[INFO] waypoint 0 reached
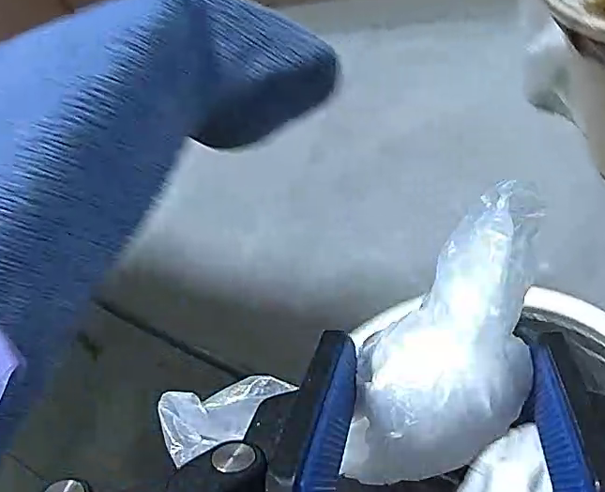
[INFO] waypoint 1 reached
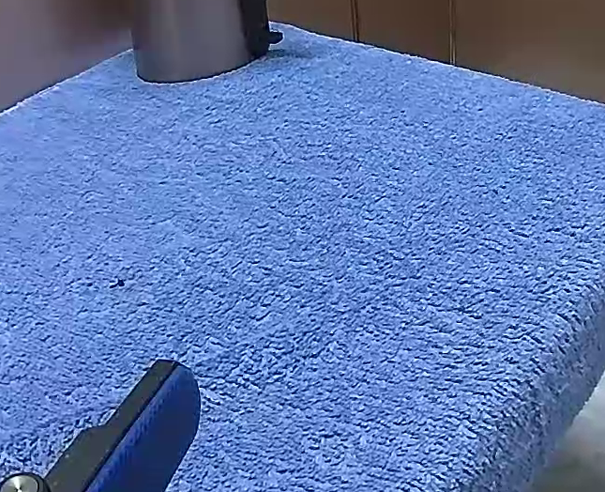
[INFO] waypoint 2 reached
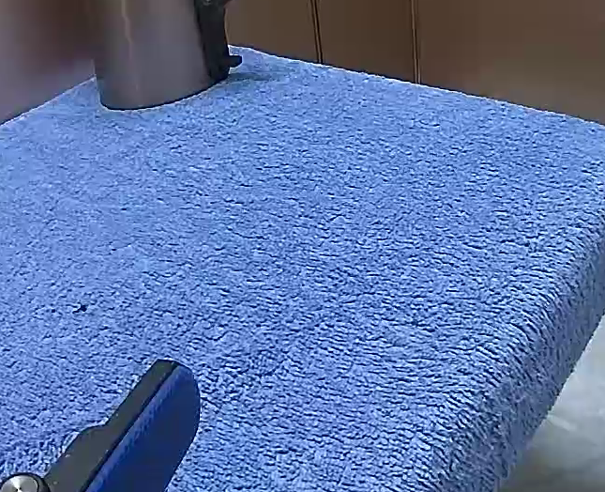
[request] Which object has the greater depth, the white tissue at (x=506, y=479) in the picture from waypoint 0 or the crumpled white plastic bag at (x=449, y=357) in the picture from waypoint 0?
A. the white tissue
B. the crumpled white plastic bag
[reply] A
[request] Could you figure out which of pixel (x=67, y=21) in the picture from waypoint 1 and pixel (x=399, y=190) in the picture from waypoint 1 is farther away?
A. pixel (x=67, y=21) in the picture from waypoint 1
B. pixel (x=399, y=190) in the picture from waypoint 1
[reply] A
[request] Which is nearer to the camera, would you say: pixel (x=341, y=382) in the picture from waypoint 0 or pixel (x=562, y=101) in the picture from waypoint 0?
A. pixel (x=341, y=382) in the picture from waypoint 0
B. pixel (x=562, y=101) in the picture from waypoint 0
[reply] A
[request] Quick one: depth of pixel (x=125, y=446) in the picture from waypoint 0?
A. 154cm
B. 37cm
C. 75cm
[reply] C
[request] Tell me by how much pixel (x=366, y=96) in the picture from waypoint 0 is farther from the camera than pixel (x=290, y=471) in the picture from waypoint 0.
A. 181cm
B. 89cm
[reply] B
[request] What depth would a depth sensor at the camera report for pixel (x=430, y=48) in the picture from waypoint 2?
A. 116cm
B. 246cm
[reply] A
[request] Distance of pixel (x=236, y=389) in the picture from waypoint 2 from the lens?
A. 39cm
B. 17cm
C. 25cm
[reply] C
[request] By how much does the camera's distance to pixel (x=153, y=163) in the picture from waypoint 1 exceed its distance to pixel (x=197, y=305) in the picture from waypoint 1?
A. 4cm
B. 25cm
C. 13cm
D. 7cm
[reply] C
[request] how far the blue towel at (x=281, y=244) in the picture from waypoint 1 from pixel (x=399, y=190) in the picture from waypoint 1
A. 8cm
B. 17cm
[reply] A
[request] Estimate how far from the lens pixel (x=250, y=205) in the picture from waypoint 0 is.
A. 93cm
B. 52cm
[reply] A
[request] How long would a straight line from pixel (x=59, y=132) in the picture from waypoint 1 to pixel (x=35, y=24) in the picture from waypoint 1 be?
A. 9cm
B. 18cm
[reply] B
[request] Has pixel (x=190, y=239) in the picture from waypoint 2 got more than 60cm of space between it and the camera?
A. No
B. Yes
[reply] A
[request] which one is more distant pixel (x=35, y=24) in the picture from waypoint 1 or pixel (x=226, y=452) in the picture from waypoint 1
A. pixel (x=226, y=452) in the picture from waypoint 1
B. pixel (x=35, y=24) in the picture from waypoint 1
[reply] B
